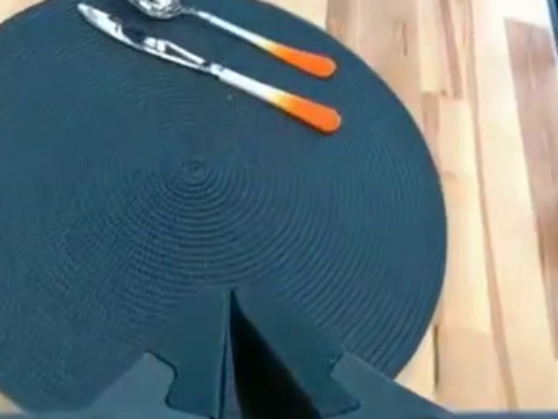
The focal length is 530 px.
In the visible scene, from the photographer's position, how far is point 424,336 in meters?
0.393

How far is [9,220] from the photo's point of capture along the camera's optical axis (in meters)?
0.332

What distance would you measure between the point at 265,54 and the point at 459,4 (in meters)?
0.238

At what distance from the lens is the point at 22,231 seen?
0.332 meters

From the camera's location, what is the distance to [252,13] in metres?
0.490

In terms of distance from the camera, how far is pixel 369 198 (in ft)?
1.419

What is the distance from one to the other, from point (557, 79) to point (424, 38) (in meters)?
0.139

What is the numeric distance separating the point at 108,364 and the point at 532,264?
337mm

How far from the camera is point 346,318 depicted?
379 mm

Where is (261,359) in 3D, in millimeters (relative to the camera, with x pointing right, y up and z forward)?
(-3, -23, 80)

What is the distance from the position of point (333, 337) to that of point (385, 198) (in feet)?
0.413

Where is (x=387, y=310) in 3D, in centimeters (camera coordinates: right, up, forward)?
(7.4, -7.2, 39.2)

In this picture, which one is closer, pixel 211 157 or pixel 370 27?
pixel 211 157

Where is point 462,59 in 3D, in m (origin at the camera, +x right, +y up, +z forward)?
(0.171, 0.143, 0.547)

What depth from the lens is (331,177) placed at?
431 millimetres

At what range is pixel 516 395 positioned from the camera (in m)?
0.397

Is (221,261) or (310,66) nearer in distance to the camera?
(221,261)

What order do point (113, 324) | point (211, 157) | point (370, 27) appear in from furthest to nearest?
point (370, 27), point (211, 157), point (113, 324)

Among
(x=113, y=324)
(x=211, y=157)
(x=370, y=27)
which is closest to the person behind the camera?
(x=113, y=324)

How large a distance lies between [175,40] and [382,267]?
0.251 m

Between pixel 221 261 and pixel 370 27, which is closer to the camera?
pixel 221 261

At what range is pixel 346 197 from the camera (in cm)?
42.6

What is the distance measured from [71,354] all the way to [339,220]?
21.7 centimetres
